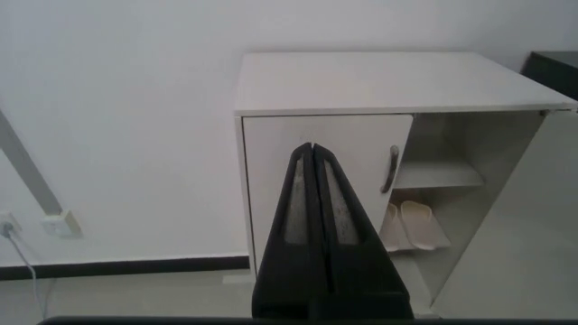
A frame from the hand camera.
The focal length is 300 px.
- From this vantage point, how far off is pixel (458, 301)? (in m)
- 0.668 m.
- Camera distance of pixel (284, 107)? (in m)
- 0.350 m.
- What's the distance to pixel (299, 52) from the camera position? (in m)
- 0.538 m.
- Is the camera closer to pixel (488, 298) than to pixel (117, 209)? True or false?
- True.
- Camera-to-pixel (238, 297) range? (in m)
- 0.874 m.
